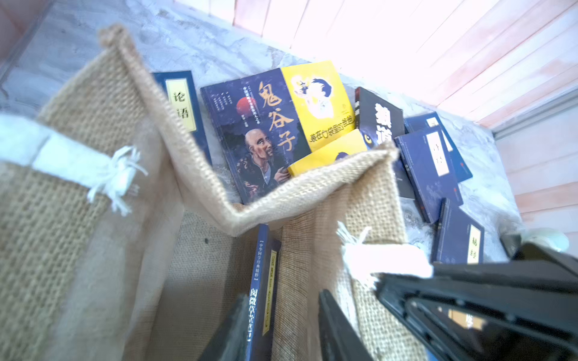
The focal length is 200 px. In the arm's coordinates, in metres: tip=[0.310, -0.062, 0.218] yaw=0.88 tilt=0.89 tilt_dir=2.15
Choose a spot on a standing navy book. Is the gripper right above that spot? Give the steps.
Standing navy book: at (261, 281)
Spot straight below the gripper: (234, 280)
Offset right in the picture ≈ 0.007 m
Offset up in the picture ≈ 0.004 m
Picture right, in the arm's axes = (cos(yaw), sin(yaw)) = (cos(0.88), sin(0.88)) = (0.637, 0.771)
Picture up, in the arm's axes = (-sin(yaw), cos(yaw)) = (-0.771, 0.637)
Move = offset right × picture right + offset up × picture up = 0.007 × (0.637, 0.771) + 0.004 × (-0.771, 0.637) = (0.001, 0.008) m
New position = tip + move = (0.310, -0.062) + (0.001, 0.008) = (0.311, -0.054) m
Length of the move = √(0.001² + 0.008²) = 0.008 m
Lined up (within 0.02 m)? 0.008 < 0.02, so yes
